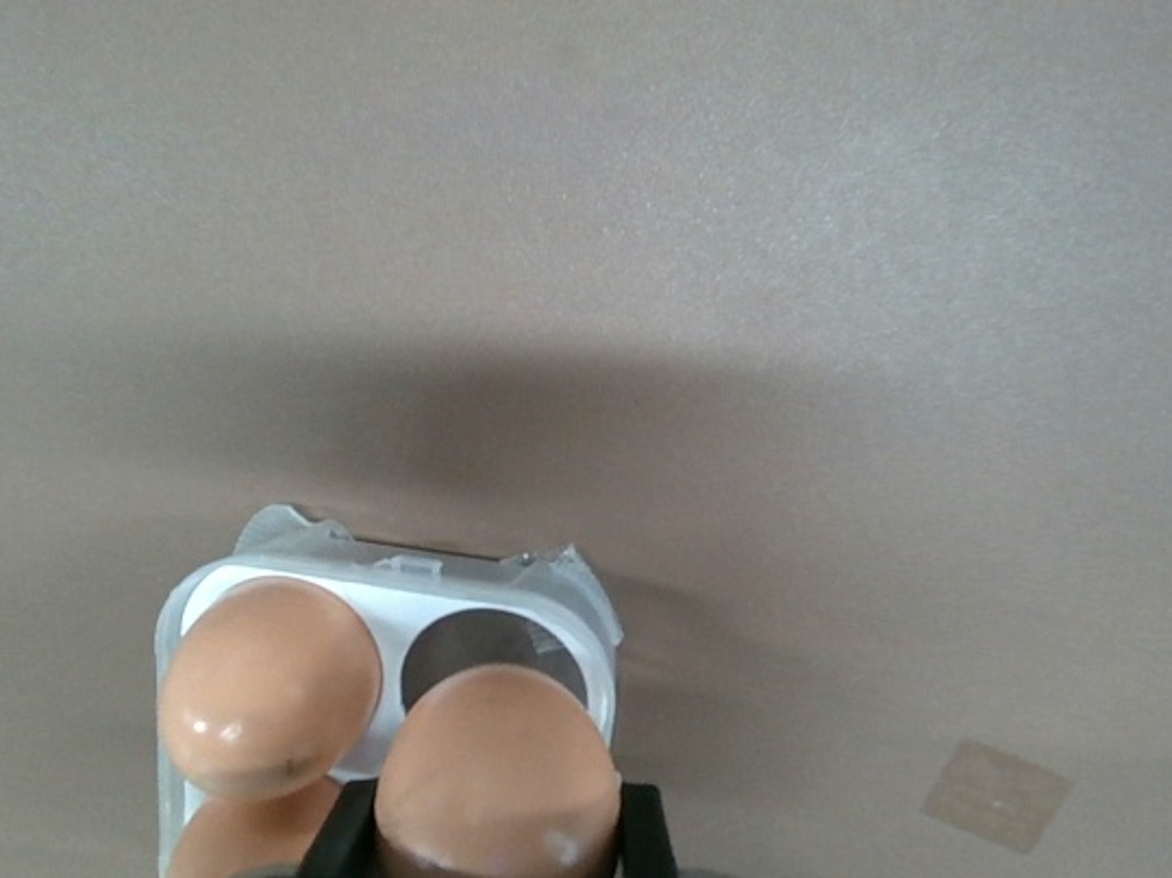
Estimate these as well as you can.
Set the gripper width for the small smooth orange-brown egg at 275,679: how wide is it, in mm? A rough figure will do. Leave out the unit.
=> 45
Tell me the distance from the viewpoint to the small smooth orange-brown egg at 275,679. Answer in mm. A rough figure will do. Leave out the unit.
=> 167
